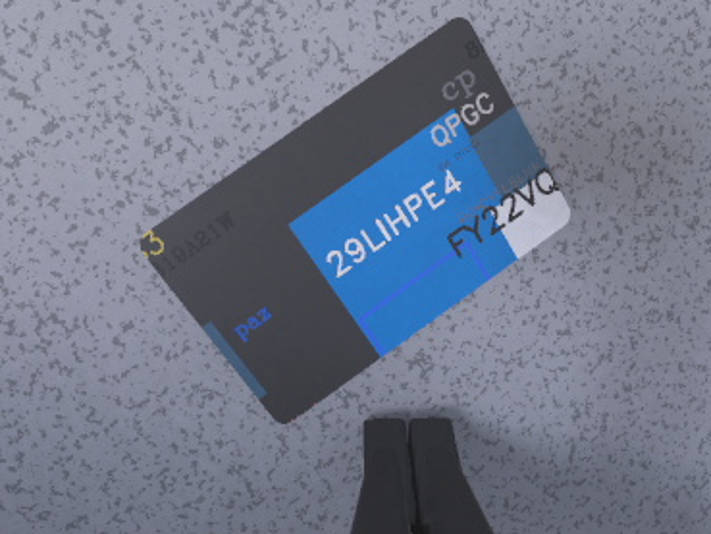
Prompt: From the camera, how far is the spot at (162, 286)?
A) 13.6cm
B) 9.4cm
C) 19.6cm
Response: A

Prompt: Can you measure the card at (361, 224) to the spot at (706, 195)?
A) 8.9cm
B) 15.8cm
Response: A

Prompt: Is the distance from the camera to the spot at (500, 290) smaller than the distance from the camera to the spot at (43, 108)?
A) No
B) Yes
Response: A

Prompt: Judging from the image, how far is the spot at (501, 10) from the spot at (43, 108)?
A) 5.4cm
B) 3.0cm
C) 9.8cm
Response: C

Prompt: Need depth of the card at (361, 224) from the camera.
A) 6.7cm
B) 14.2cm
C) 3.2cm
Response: B

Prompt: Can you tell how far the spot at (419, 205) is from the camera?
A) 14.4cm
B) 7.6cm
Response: A

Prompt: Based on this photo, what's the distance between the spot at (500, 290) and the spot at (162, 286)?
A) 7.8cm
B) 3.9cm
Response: A

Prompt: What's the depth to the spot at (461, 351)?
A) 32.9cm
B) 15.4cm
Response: B

